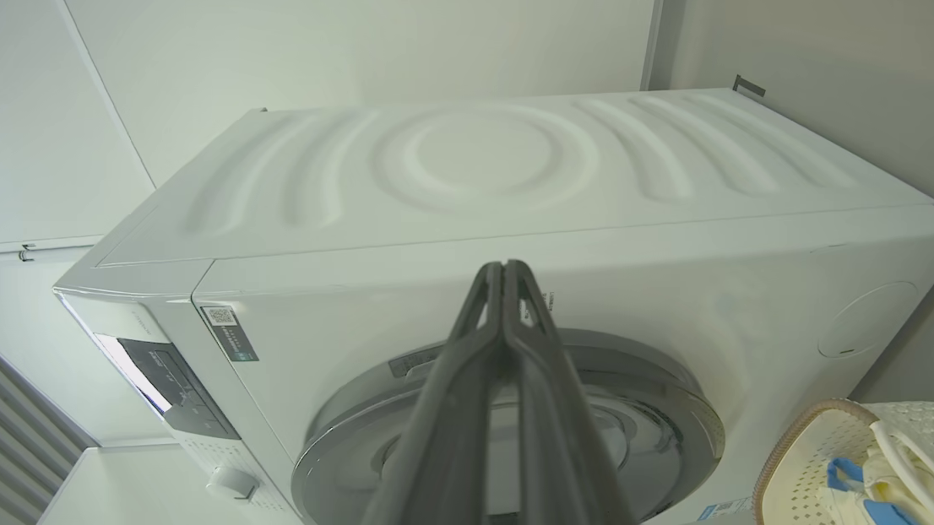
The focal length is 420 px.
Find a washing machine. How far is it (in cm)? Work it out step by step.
Pixel: (735, 256)
Edges: (88, 332), (922, 297)
Size in the image = √((922 - 88)² + (332 - 297)²) = 835 px
Actual size ≈ 73.4 cm
Distance = focal length × actual size / size in the image = 420 × 73.4 / 835 = 36.9 cm
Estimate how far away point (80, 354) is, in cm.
103.7
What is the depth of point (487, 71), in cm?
84.3
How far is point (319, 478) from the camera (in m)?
0.392
